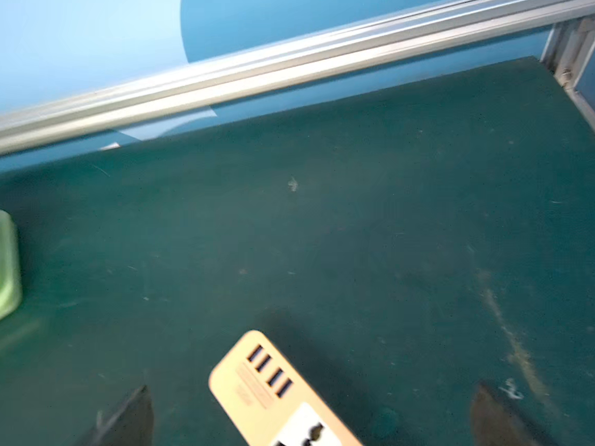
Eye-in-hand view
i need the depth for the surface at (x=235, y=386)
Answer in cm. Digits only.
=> 24.9
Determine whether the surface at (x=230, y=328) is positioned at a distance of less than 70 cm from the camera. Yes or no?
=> yes
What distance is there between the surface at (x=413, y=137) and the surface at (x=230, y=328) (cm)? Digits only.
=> 25.7
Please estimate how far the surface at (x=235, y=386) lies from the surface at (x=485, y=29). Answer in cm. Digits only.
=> 35.9
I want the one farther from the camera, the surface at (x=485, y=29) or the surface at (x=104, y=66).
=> surface at (x=104, y=66)
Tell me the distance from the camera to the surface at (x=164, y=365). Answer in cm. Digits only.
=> 30.1
